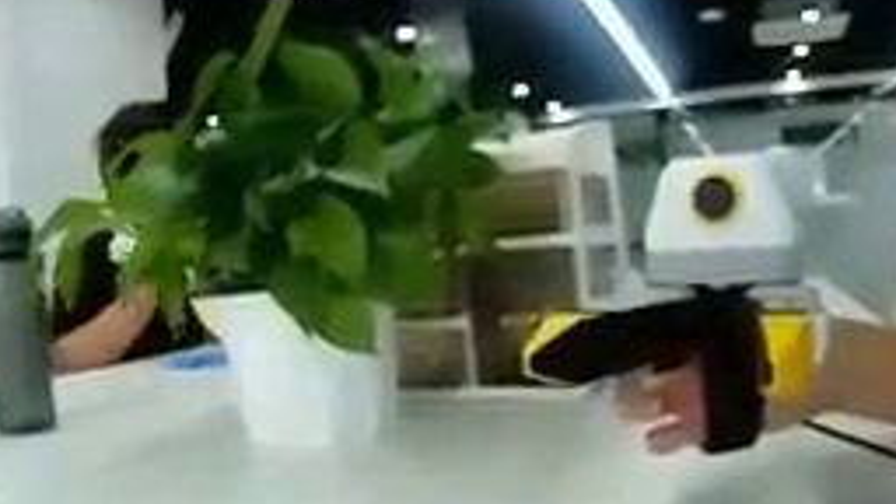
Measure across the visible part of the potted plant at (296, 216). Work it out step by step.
Real size ≈ 26.7 cm
Edge pixels: (211, 326), (418, 61)
Size in the image = √((418 − 211)² + (326 − 61)²) = 336 px
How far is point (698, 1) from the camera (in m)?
4.655
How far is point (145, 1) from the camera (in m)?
3.696
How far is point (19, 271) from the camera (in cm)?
69.7
